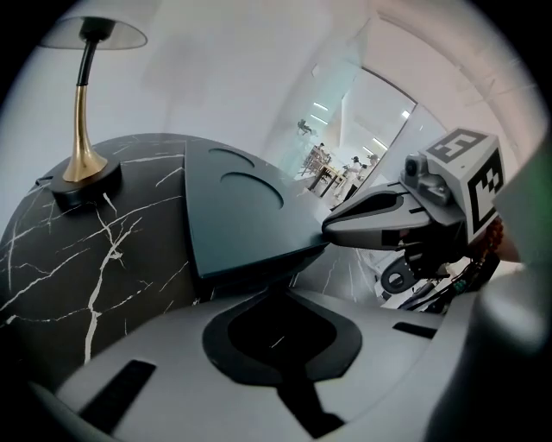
Operator: Say whether the dark teal container @ x=250, y=215 is located less than 20 cm from the camera that shot this. Return a boolean.
Robot: true
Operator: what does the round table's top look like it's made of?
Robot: it looks like black marble with white veins, or something made to look like it.
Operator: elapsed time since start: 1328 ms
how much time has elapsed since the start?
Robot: 1328 ms have elapsed since the start.
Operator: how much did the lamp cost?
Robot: can't tell from a photo
Operator: What distance is there between the point at x=265, y=124 and the dark teal container @ x=250, y=215? [centimetres]
Robot: 88.8
Operator: Could you estimate how far the point at x=265, y=124 is from the camera? [centimetres]
Robot: 73.1
Operator: Is it the case that the point at x=272, y=214 is closer to the camera than the point at x=216, y=156? Return a boolean.
Robot: true
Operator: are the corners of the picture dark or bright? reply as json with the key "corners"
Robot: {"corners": "dark"}
